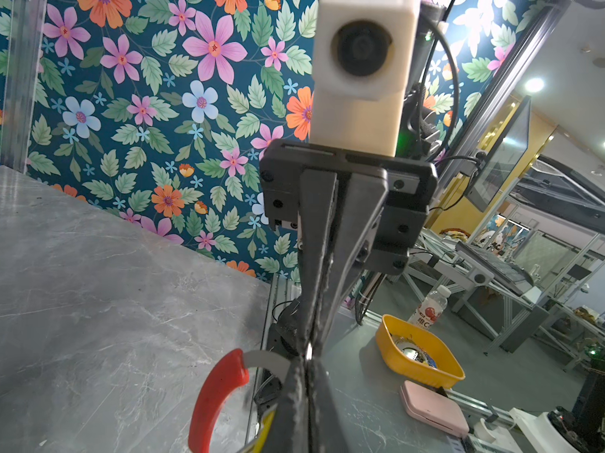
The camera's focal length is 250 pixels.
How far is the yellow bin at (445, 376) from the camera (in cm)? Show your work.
Real size ≈ 25.6 cm
Edges: (375, 336), (464, 374)
Size in pixels = √((464 - 375)² + (374 - 336)²) = 97 px
Distance from the camera = focal length · real size / size in pixels = 250 · 25.6 / 97 = 66.0 cm
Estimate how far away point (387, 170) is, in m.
0.151
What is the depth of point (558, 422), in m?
0.680
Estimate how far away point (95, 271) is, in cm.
49.1
